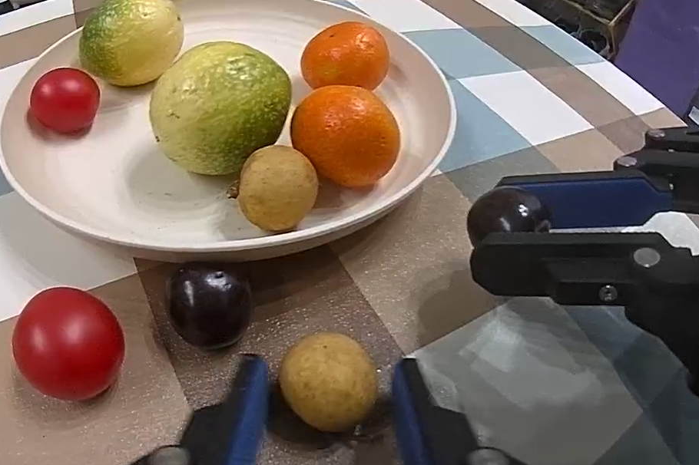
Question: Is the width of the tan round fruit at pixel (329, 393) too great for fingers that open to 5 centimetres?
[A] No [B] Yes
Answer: A

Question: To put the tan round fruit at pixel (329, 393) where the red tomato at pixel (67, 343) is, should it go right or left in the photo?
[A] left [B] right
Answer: A

